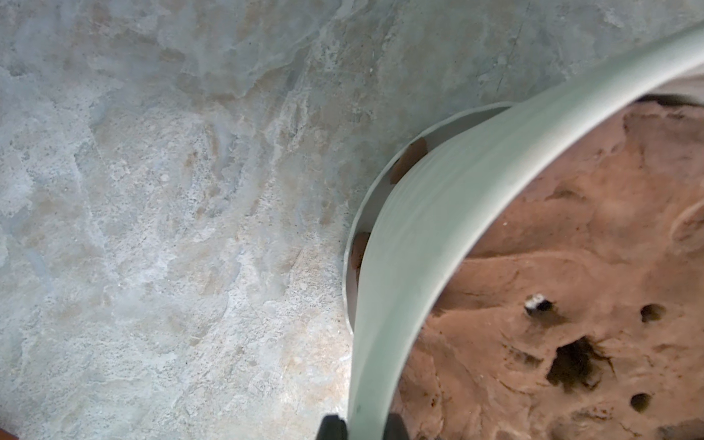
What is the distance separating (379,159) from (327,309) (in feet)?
0.356

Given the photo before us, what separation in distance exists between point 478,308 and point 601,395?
0.057 metres

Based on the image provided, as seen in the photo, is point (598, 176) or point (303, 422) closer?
point (598, 176)

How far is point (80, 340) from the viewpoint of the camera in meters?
0.257

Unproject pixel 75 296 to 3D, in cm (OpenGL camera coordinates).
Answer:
(-20.2, -5.3, -25.3)

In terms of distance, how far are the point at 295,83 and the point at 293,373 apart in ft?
0.640

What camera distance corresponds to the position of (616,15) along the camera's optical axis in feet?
0.726

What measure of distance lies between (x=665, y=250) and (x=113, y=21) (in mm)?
310

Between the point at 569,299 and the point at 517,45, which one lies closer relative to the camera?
the point at 569,299

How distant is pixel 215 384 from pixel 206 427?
3.5 cm

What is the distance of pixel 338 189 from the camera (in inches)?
9.38

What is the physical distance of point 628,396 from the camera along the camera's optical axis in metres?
0.116

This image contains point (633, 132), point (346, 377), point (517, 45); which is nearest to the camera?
point (633, 132)

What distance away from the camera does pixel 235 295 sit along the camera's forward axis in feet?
0.817

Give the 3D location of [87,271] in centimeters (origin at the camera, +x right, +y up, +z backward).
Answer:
(-19.0, -3.5, -25.0)

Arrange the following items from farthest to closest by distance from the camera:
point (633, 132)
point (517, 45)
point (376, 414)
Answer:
point (517, 45)
point (633, 132)
point (376, 414)

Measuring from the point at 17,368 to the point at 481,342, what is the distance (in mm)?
338

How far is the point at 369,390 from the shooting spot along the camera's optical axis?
0.073 m

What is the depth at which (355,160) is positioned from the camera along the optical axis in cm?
23.6

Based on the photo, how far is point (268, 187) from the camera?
0.239 meters

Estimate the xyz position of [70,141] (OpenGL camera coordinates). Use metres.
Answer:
(-0.191, 0.050, -0.240)

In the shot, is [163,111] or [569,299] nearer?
[569,299]

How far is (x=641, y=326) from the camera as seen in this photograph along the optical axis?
0.359 feet
